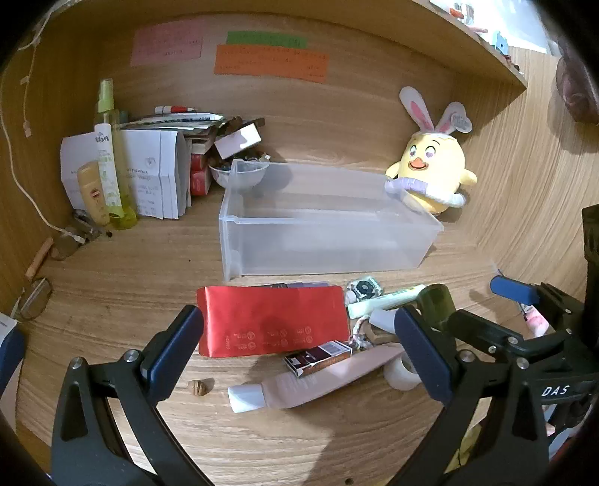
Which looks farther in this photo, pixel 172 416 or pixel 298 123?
pixel 298 123

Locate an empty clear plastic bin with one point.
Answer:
[321, 221]

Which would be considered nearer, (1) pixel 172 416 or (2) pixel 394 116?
(1) pixel 172 416

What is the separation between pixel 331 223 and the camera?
21.3 centimetres

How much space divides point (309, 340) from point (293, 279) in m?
0.084

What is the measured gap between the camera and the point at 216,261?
0.256 m

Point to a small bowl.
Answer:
(239, 173)

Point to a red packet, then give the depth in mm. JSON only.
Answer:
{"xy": [273, 321], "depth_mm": 175}

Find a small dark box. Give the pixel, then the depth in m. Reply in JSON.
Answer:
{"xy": [318, 356], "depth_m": 0.162}

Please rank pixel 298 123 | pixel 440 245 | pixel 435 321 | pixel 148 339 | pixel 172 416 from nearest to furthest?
pixel 172 416
pixel 148 339
pixel 435 321
pixel 440 245
pixel 298 123

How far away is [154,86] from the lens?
0.292 metres

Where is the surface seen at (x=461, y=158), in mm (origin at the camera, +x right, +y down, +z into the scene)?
(319, -165, 350)

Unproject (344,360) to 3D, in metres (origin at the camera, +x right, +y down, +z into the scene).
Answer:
(0.035, 0.093, 0.161)

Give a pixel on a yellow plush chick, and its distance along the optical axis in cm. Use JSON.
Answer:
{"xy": [430, 168], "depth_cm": 37.1}

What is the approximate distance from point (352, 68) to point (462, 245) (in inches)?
16.13

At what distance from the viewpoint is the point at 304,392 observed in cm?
13.6

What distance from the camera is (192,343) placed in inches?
3.52

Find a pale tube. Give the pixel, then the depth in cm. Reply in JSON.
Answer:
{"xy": [314, 381], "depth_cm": 14.5}

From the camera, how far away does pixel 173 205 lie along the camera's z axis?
0.953ft

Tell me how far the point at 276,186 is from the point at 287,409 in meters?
0.296

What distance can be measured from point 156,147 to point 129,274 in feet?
0.537

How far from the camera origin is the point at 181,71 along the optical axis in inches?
11.49

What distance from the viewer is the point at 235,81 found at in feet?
1.094
